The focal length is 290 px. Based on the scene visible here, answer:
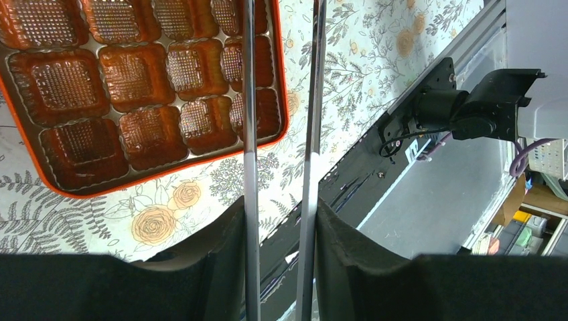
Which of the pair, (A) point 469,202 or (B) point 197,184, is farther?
(A) point 469,202

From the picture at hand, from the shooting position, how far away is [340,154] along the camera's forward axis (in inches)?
15.70

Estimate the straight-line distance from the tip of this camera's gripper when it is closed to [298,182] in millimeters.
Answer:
218

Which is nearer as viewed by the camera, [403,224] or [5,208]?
[5,208]

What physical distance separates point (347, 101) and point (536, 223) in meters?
4.600

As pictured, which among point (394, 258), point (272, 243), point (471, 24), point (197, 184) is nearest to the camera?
point (394, 258)

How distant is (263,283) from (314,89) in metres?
0.314

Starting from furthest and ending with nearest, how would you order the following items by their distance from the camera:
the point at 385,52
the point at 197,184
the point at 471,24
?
the point at 471,24 → the point at 385,52 → the point at 197,184

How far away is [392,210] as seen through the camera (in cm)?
50.6

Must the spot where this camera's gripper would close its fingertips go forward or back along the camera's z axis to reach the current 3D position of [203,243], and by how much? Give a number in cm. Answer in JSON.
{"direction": "back", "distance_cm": 6.4}

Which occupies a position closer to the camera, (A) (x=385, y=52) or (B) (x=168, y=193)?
(B) (x=168, y=193)

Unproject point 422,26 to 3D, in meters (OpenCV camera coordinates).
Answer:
(0.210, -0.210, 0.435)

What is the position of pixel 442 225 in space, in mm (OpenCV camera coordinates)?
(351, 138, 640)

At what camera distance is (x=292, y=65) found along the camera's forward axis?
319 millimetres

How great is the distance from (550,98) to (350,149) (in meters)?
0.229

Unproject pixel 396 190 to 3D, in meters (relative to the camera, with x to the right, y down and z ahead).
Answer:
(0.191, 0.047, 0.496)

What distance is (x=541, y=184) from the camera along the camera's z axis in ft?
12.497

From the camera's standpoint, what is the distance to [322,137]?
371mm

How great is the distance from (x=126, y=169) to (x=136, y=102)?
4.8 centimetres

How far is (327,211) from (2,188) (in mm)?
237

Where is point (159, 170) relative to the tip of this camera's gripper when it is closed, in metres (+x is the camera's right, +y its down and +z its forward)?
(-0.091, -0.013, 0.063)

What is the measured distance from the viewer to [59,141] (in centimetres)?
18.2

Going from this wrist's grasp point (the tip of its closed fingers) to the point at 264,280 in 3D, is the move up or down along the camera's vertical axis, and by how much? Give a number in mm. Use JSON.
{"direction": "down", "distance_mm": 134}

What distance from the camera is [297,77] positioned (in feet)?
1.074

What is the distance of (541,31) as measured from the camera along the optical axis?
0.560 m

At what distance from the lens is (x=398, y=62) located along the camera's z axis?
1.388ft

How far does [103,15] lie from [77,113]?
67 millimetres
